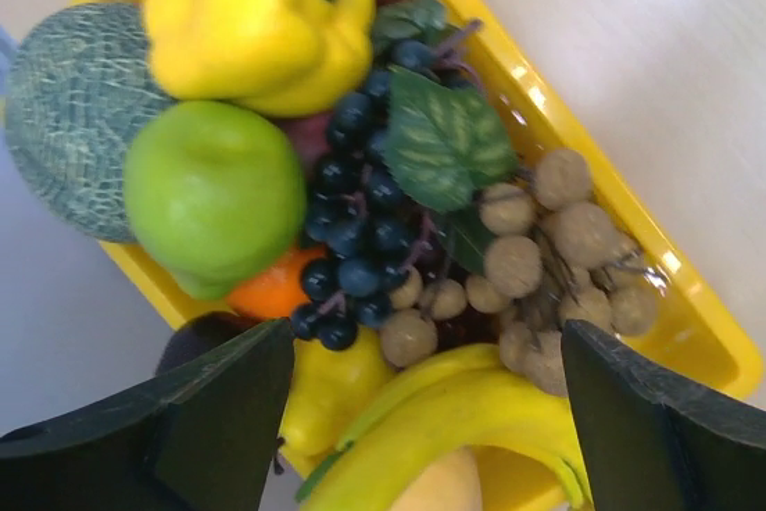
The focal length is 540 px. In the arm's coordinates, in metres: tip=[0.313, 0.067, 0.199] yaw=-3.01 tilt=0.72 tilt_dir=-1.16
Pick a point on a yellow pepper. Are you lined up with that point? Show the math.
Yellow pepper: pixel (251, 11)
Going straight down, the gripper lands at: (490, 257)
Offset right in the picture ≈ -0.074 m
Offset up in the picture ≈ 0.097 m
Picture right, in the arm's axes = (cos(yaw), sin(yaw)) = (cos(-3.01), sin(-3.01)) = (-0.991, -0.131)
Picture up, in the arm's axes = (-sin(yaw), cos(yaw)) = (0.131, -0.991)
Move = offset right × picture right + offset up × picture up = -0.074 × (-0.991, -0.131) + 0.097 × (0.131, -0.991) = (0.086, -0.086) m
New position = tip + move = (0.313, 0.067) + (0.086, -0.086) = (0.399, -0.019) m
Distance to move = √(0.086² + (-0.086)²) = 0.122 m
Lined up (within 0.02 m)? 0.122 ≥ 0.02, so no
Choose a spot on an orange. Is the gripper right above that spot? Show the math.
Orange: pixel (271, 295)
Going straight down, the gripper lands at: (490, 257)
Offset right in the picture ≈ -0.109 m
Offset up in the picture ≈ -0.021 m
Picture right, in the arm's axes = (cos(yaw), sin(yaw)) = (cos(-3.01), sin(-3.01)) = (-0.991, -0.131)
Picture up, in the arm's axes = (-sin(yaw), cos(yaw)) = (0.131, -0.991)
Move = offset right × picture right + offset up × picture up = -0.109 × (-0.991, -0.131) + (-0.021) × (0.131, -0.991) = (0.105, 0.035) m
New position = tip + move = (0.313, 0.067) + (0.105, 0.035) = (0.418, 0.102) m
Distance to move = √(0.105² + 0.035²) = 0.111 m
Lined up (within 0.02 m)? 0.111 ≥ 0.02, so no
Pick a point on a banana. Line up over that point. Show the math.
Banana: pixel (432, 449)
Going straight down, the gripper lands at: (490, 257)
Offset right in the picture ≈ -0.014 m
Offset up in the picture ≈ -0.070 m
Picture right, in the arm's axes = (cos(yaw), sin(yaw)) = (cos(-3.01), sin(-3.01)) = (-0.991, -0.131)
Picture up, in the arm's axes = (-sin(yaw), cos(yaw)) = (0.131, -0.991)
Move = offset right × picture right + offset up × picture up = -0.014 × (-0.991, -0.131) + (-0.070) × (0.131, -0.991) = (0.005, 0.071) m
New position = tip + move = (0.313, 0.067) + (0.005, 0.071) = (0.318, 0.138) m
Distance to move = √(0.005² + 0.071²) = 0.071 m
Lined up to begin with (within 0.02 m)? 0.071 ≥ 0.02, so no
